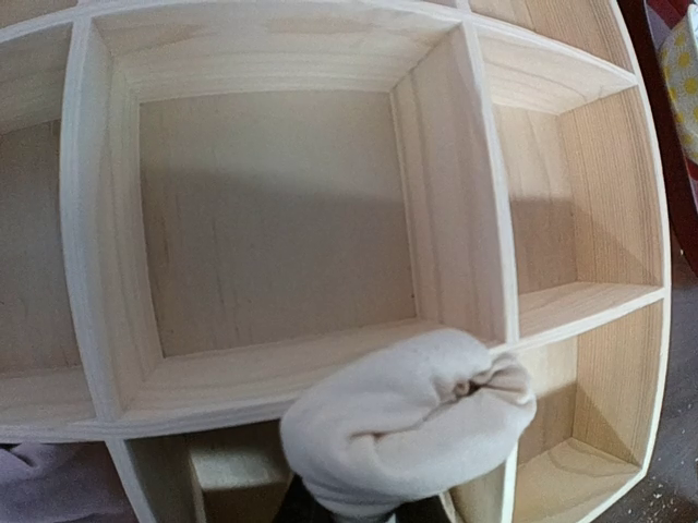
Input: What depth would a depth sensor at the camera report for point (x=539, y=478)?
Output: about 14.0 cm
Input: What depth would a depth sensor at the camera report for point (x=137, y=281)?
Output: about 9.0 cm
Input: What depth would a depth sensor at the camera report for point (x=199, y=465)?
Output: about 10.4 cm
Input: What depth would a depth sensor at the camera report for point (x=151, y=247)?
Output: about 9.7 cm
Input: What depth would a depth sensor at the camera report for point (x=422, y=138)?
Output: about 10.8 cm
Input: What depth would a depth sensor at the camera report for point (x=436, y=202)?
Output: about 10.7 cm
